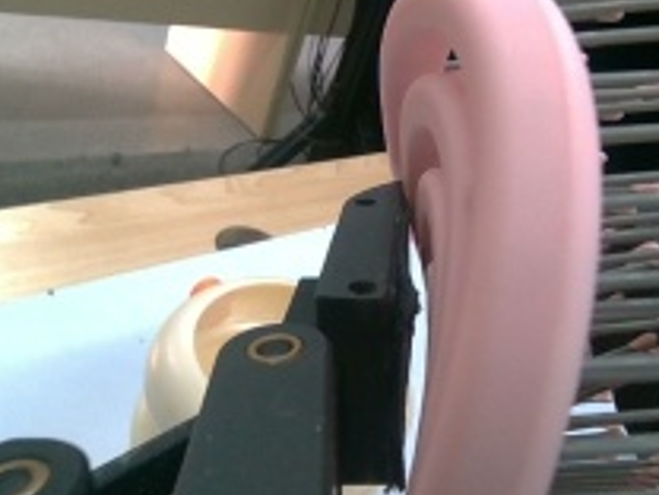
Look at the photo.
> What depth would a depth sensor at the camera report for pixel [289, 103]? (Unit: meters) Tell me briefly.
Around 1.96 m.
> What depth would a depth sensor at the camera report for pixel [134, 376]? (Unit: meters) Tell me briefly.
Around 0.37 m.
> What depth would a depth sensor at the camera report for pixel [239, 36]? (Unit: meters) Tell me briefly.
Around 1.96 m.
